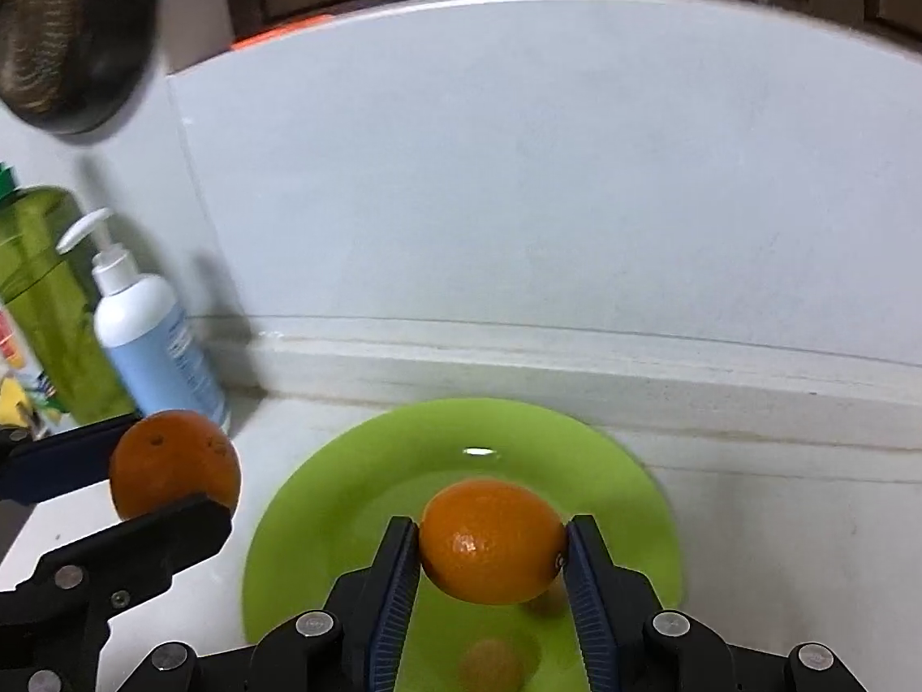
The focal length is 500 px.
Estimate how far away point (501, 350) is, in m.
0.30
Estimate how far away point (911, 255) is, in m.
0.20
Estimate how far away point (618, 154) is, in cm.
21.3
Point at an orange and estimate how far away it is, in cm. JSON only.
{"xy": [490, 538], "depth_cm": 10.7}
